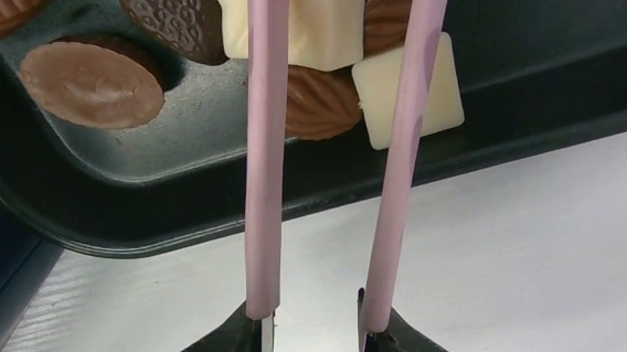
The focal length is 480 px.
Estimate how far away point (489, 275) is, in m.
0.20
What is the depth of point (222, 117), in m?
0.15
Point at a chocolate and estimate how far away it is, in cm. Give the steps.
Location: (168, 2)
Opposite edges: (131, 20), (221, 20)
Size in the image = 221 - 131 = 90 px
Real size: about 2.3 cm
Depth = focal length * real size / size in the image = 480 * 2.3 / 90 = 12.3 cm
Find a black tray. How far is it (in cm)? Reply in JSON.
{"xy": [596, 55], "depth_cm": 14.2}
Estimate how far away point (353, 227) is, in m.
0.18
